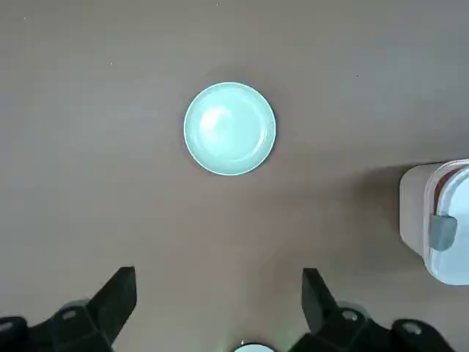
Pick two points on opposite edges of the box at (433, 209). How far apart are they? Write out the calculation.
True span ≈ 22.4 cm
Endpoints: (433, 163), (433, 277)
Span in pixels = 277 − 163 = 114 px
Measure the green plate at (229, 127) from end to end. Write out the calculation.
True span ≈ 20.0 cm
Endpoints: (230, 82), (230, 175)
Span in pixels = 175 − 82 = 93 px
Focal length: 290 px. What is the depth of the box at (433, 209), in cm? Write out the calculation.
Depth = focal length × true span / span in pixels = 290 × 22.4 / 114 = 57.0 cm
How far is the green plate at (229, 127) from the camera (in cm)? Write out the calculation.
Depth = focal length × true span / span in pixels = 290 × 20.0 / 93 = 62.4 cm
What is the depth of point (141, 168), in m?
0.66
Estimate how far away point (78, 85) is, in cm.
62.7
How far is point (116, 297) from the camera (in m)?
0.12
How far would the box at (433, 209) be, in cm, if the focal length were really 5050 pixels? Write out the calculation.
Depth = focal length × true span / span in pixels = 5050 × 22.4 / 114 = 992.3 cm
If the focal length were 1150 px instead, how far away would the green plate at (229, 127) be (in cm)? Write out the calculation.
Depth = focal length × true span / span in pixels = 1150 × 20.0 / 93 = 247.3 cm
